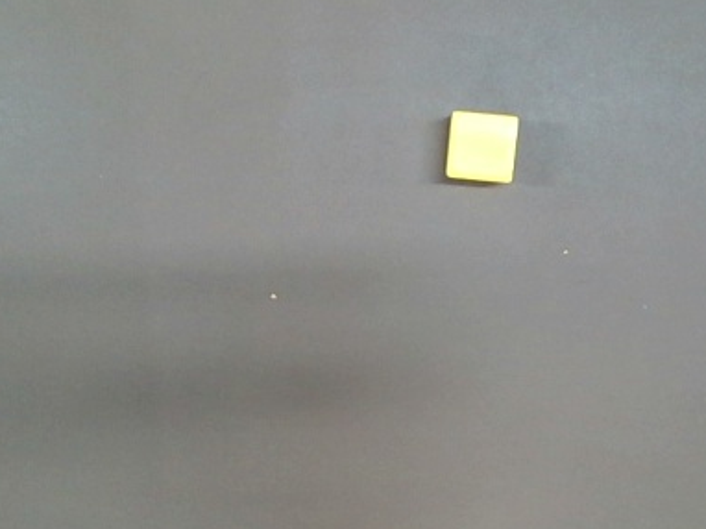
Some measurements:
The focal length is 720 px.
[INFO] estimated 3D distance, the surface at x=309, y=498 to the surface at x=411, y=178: 0.297 metres
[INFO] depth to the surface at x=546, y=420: 0.603 metres
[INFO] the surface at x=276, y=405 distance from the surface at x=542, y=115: 0.332 metres
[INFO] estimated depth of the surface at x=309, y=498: 0.637 metres
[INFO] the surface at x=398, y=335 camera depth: 0.607 metres
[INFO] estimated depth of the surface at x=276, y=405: 0.627 metres
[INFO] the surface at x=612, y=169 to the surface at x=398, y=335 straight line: 0.224 metres
